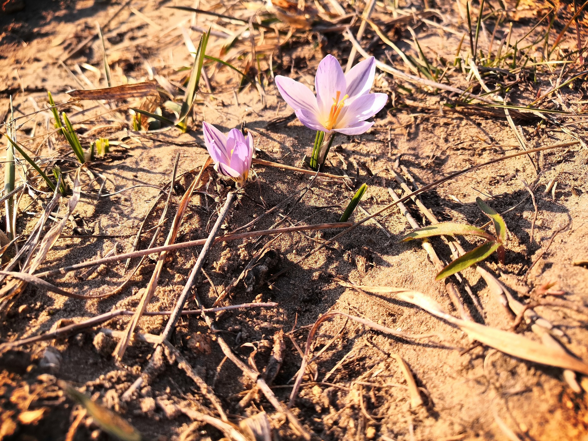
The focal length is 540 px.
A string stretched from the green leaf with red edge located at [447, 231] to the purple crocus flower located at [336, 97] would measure 84 mm.
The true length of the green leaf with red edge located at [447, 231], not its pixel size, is 42 mm.
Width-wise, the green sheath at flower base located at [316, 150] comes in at 4 mm.
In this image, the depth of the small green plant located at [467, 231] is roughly 240 mm.
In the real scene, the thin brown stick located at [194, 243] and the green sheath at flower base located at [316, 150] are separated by 79 mm, point to point.
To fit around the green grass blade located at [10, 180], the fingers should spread 5 mm.
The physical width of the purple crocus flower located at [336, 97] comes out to 50 mm.
